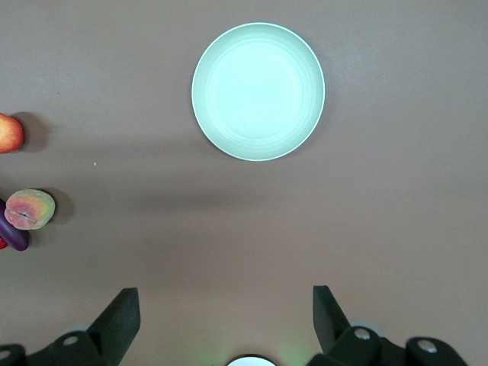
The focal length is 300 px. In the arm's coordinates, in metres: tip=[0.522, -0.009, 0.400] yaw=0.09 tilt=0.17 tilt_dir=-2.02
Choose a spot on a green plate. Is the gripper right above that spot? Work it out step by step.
Green plate: at (258, 88)
Spot straight below the gripper: (256, 160)
Offset right in the image: about 0.003 m
Offset up in the image: about 0.129 m
Image right, in the arm's axes = (cos(yaw), sin(yaw)) = (cos(0.09), sin(0.09)) = (0.996, 0.090)
Image up, in the arm's axes = (-sin(yaw), cos(yaw)) = (-0.090, 0.996)
Move = offset right * image right + offset up * image up = 0.003 * (0.996, 0.090) + 0.129 * (-0.090, 0.996) = (-0.009, 0.129) m
Goal = tip + move = (0.522, -0.009) + (-0.009, 0.129) = (0.513, 0.120) m
Length of the move = sqrt((-0.009)^2 + 0.129^2) = 0.129 m
Lined up (within 0.02 m)? 0.129 >= 0.02, so no
